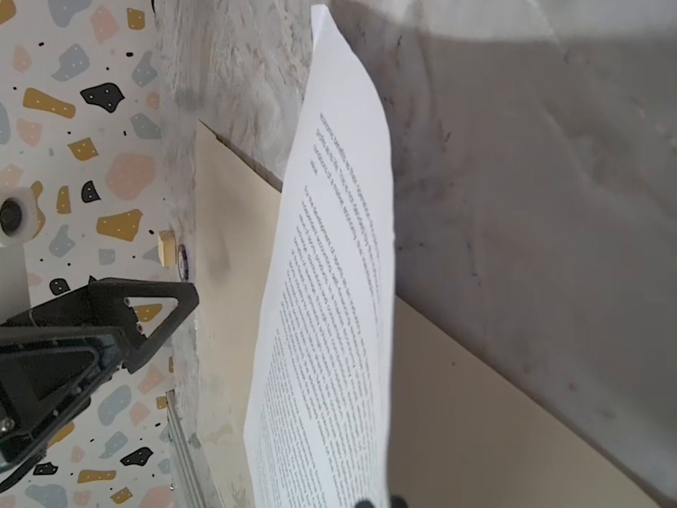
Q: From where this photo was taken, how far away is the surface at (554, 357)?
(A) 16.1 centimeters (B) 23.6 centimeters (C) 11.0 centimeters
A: C
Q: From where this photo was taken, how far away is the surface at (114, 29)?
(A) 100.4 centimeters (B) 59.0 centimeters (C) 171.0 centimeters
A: B
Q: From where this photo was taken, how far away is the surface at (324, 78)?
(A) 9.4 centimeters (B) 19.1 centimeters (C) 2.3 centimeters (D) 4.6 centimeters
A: B
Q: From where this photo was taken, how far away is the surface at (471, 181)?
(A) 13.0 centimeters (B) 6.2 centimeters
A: A
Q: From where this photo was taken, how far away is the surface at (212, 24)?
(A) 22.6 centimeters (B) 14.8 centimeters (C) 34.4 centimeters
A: C
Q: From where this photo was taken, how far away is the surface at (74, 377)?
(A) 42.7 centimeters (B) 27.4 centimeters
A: B
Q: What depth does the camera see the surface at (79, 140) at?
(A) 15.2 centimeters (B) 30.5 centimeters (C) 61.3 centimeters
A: C
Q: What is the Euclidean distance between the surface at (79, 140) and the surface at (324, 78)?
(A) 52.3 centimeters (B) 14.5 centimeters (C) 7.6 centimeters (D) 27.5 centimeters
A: A
